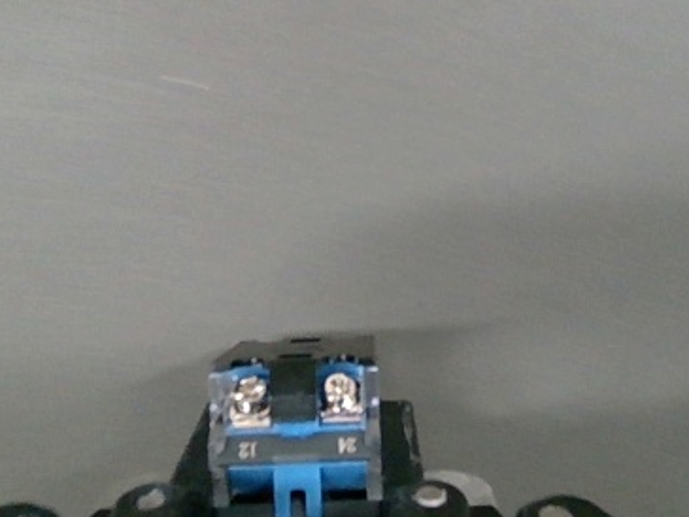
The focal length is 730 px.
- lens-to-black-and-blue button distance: 0.122m
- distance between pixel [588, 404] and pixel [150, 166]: 0.117m
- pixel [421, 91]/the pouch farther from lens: not in frame
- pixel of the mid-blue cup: not in frame
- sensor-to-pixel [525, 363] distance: 0.173m
